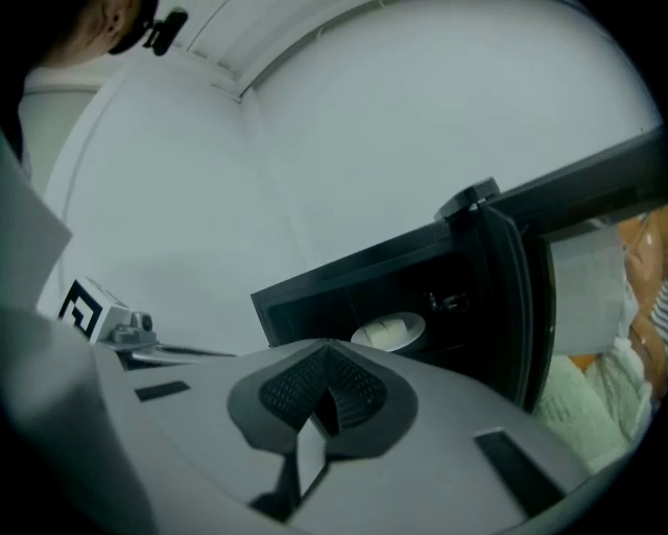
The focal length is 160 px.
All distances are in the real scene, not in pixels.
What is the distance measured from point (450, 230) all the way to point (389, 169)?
56.7 cm

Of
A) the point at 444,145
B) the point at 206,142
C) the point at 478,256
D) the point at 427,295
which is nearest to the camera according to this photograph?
the point at 478,256

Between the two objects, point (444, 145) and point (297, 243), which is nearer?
point (444, 145)

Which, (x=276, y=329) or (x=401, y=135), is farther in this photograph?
(x=401, y=135)

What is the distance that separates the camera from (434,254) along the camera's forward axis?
0.453ft

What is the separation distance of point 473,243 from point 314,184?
0.739 meters

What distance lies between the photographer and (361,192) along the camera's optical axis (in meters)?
0.625

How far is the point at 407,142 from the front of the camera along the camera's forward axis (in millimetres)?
504

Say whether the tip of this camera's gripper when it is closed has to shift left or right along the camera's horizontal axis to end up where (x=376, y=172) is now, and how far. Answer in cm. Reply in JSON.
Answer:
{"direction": "right", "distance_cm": 18.1}

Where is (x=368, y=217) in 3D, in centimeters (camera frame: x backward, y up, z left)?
(-62.9, 19.7, -14.5)

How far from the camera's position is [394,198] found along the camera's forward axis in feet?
1.875

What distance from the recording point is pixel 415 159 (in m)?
0.504

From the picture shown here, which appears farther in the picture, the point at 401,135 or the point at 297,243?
the point at 297,243

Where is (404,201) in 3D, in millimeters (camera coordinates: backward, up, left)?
(-556, 249, -273)

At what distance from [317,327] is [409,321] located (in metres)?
0.199

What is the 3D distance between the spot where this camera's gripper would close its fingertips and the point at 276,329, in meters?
0.201

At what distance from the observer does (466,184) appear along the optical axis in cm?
44.0

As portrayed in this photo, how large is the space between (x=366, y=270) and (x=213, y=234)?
0.673m

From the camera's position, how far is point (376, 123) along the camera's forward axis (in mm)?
540

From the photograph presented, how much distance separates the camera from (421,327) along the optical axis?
251 millimetres

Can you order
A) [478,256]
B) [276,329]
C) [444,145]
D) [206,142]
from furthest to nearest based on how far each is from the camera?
[206,142] > [444,145] > [276,329] > [478,256]

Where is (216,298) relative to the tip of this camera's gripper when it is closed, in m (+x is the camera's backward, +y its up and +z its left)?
(-0.393, -0.068, 0.426)

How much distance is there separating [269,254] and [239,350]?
0.457 m

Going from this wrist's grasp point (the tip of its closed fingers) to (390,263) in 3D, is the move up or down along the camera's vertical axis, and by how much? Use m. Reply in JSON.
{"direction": "up", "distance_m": 0.055}

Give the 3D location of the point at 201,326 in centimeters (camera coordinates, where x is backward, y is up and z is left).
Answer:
(-42.5, -20.7, 44.9)

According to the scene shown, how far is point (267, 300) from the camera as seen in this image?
0.839 feet

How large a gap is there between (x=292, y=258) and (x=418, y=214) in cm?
61.3
